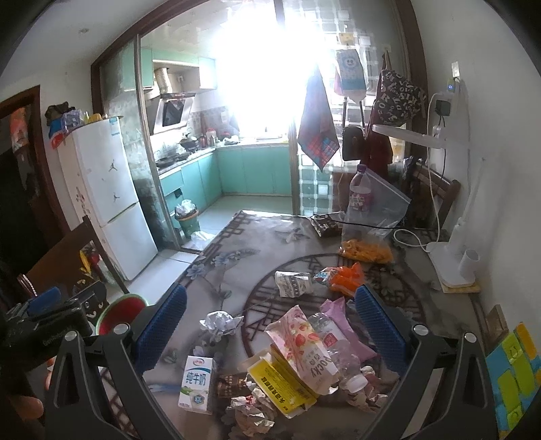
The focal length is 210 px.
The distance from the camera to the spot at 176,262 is 1.84 m.
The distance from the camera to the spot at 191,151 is 2.58 m.
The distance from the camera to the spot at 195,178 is 2.48 m.
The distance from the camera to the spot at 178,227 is 2.11 m.
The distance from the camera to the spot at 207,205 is 2.83 m.
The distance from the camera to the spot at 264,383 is 0.27 m.
